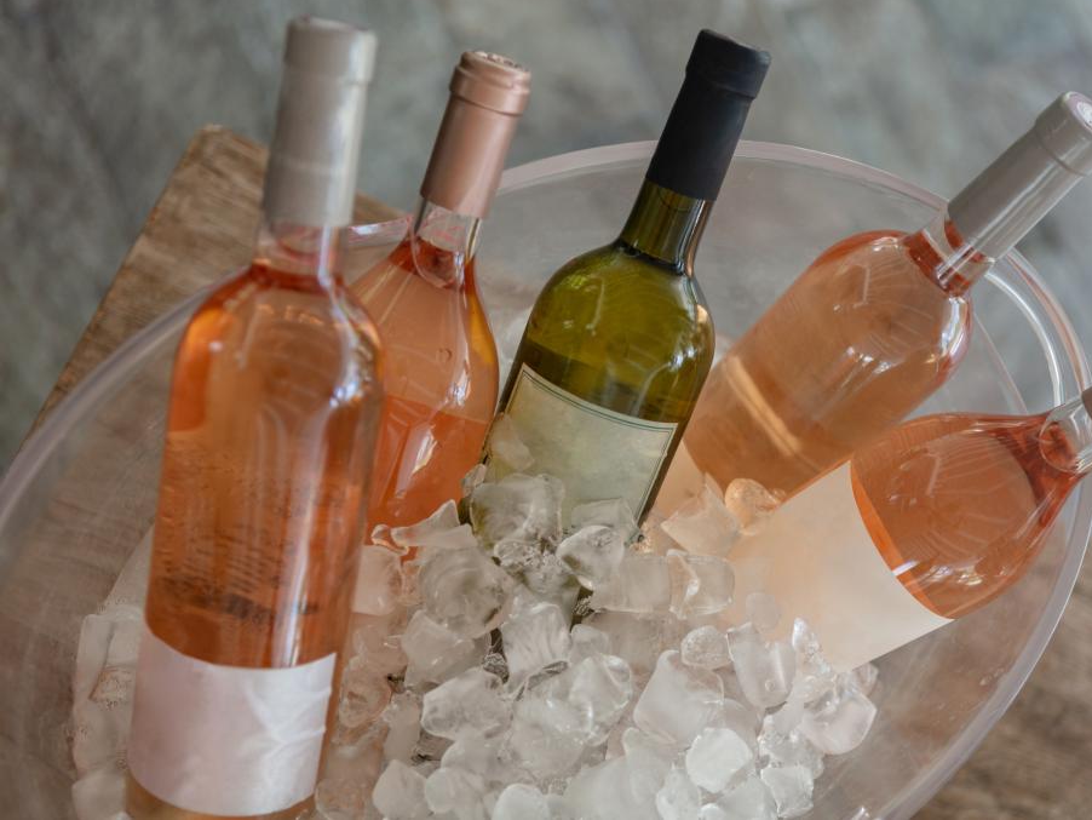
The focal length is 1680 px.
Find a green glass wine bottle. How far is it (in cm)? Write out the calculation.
Location: (633, 307)
Edges: (567, 511), (730, 39)
Span in the image = sqrt((730 - 567)^2 + (511 - 39)^2) = 499 px
Real span ≈ 19.6 cm
Depth = focal length * real span / span in the image = 1680 * 19.6 / 499 = 66.0 cm
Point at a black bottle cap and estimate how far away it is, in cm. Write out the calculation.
Location: (708, 115)
Edges: (677, 193), (736, 42)
Span in the image = sqrt((736 - 677)^2 + (193 - 42)^2) = 162 px
Real span ≈ 5.9 cm
Depth = focal length * real span / span in the image = 1680 * 5.9 / 162 = 61.2 cm
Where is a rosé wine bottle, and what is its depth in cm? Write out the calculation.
Location: (443, 304)
Edges: (406, 523), (483, 55)
Span in the image = sqrt((483 - 406)^2 + (523 - 55)^2) = 474 px
Real span ≈ 18.5 cm
Depth = focal length * real span / span in the image = 1680 * 18.5 / 474 = 65.6 cm
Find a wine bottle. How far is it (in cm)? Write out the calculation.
Location: (263, 476)
Edges: (213, 812), (331, 24)
Span in the image = sqrt((331 - 213)^2 + (812 - 24)^2) = 797 px
Real span ≈ 25.3 cm
Depth = focal length * real span / span in the image = 1680 * 25.3 / 797 = 53.3 cm
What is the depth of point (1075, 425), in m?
0.67
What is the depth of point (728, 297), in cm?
82.7
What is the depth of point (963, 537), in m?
0.68
